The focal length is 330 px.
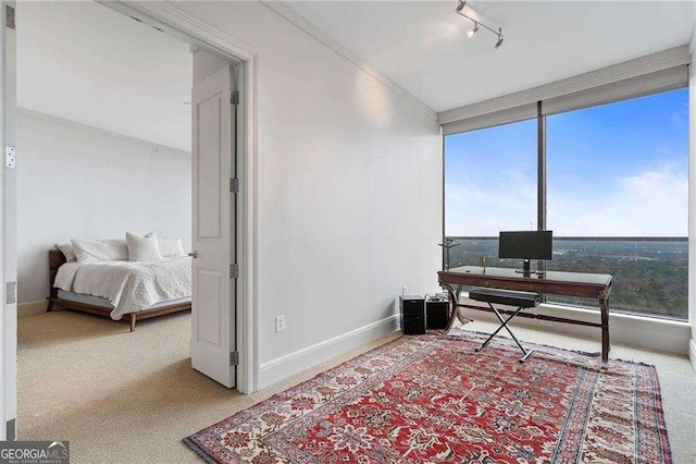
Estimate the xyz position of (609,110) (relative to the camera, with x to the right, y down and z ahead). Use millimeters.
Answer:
(2839, -1316, 3619)

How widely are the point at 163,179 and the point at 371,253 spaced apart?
484cm

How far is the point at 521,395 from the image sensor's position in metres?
2.20

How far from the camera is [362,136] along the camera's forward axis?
10.8 feet

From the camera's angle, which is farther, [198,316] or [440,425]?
[198,316]

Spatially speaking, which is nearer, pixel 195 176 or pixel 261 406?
pixel 261 406

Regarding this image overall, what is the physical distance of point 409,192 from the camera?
401 centimetres

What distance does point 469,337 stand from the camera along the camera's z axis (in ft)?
11.3

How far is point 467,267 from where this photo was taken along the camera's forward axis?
372cm

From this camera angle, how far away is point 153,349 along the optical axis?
10.4ft

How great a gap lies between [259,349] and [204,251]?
0.84 meters

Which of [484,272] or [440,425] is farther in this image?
[484,272]

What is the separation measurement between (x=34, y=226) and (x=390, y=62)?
17.2 ft

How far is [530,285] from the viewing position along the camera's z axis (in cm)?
293

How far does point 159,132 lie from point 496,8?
204 inches

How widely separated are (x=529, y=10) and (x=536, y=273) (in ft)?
7.28

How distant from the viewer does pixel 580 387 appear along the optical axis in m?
2.33

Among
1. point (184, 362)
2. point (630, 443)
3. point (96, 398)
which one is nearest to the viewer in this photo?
point (630, 443)

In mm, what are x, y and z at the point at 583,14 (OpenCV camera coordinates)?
(1836, -1691, 2600)

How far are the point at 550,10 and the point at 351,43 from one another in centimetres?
158

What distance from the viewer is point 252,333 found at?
2283 mm

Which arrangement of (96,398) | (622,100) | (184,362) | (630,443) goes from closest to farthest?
(630,443), (96,398), (184,362), (622,100)

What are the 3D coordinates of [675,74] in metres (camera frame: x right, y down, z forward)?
(3.06, -1.46, 3.11)
